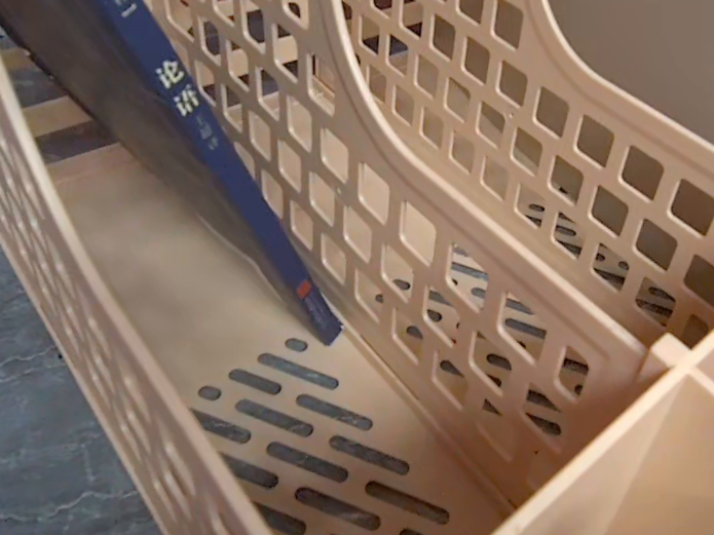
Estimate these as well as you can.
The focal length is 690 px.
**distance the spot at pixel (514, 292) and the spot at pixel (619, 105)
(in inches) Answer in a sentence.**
The Euclidean distance from the spot at pixel (514, 292) to the spot at pixel (619, 105) measures 3.3 in.

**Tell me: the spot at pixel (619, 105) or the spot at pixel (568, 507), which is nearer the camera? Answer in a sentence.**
Between the spot at pixel (619, 105) and the spot at pixel (568, 507), the one that comes first in depth is the spot at pixel (568, 507).

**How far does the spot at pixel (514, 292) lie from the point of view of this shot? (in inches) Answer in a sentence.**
From the lens, the spot at pixel (514, 292) is about 6.6 in away.

